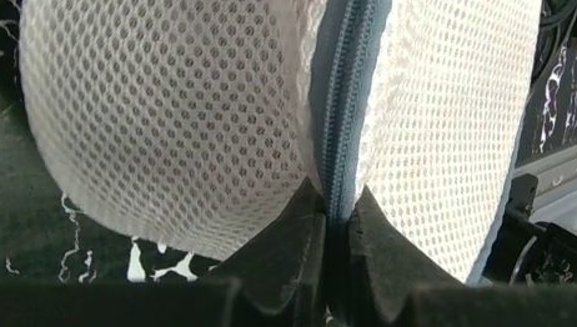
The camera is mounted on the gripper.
How much distance separates the camera from the point at (181,127) (mm)?
148

How far would I have to move to get from the point at (192,276) to the point at (181,127) in a straight line (mm)?
180

What's the z-distance of the point at (33,84) from the camera (mm)?
166

Where along the depth axis is the point at (192,276), counting from the camera (mm)?
312

Work out how far the point at (207,164) is from the camera's viewpoint. I need it in mm.
149

Estimate how far from the lens the point at (89,71) is. I need it in mm.
156

Say the depth of the point at (114,0). I need it in mm.
148

